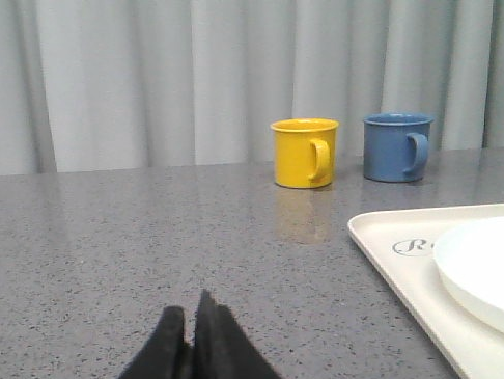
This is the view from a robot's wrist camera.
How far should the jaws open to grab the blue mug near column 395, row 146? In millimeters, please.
~71 mm

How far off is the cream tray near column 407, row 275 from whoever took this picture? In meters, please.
~0.355 m

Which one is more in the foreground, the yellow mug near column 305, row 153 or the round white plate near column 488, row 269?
the round white plate

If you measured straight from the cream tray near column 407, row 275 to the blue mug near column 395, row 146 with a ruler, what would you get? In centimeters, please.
~25.1 cm

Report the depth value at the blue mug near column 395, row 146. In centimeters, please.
~56.3 cm

